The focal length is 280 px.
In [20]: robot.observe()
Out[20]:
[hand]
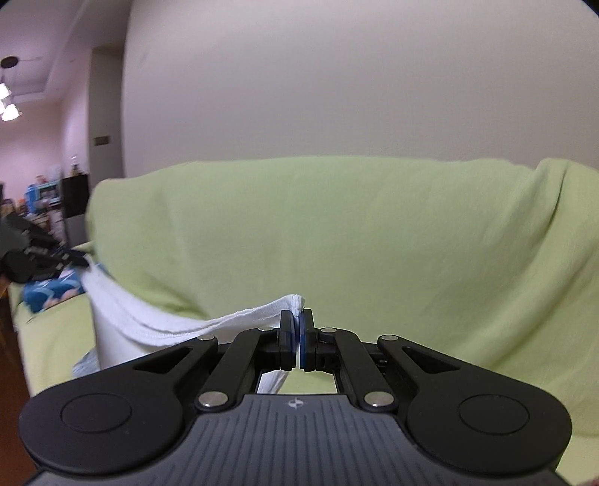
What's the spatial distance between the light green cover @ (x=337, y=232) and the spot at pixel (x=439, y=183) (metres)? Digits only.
0.178
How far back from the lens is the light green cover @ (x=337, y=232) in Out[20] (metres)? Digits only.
0.441
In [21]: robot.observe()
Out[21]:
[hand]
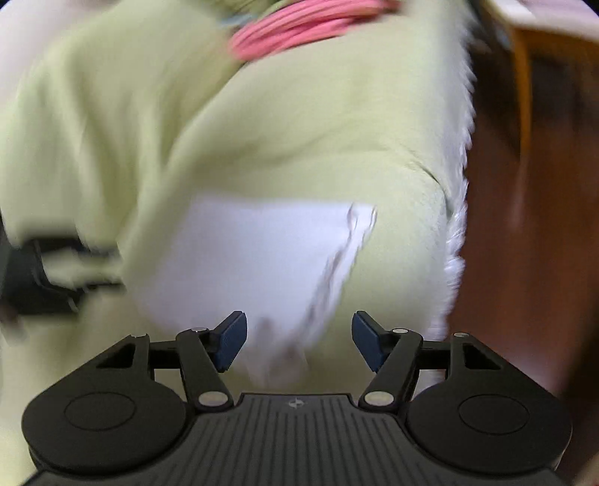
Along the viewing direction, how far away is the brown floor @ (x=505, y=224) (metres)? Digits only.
0.546
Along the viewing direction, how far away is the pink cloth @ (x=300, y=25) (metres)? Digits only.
0.479
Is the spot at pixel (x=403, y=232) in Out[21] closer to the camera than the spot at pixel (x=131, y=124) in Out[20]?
yes
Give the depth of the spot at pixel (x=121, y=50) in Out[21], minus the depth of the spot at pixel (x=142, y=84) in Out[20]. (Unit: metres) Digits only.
-0.681
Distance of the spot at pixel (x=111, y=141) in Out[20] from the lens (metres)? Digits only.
2.087
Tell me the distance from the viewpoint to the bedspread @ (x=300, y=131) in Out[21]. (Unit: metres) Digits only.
0.368
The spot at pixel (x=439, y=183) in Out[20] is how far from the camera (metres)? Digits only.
0.358
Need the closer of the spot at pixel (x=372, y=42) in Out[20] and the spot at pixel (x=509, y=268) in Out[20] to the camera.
spot at pixel (x=509, y=268) in Out[20]
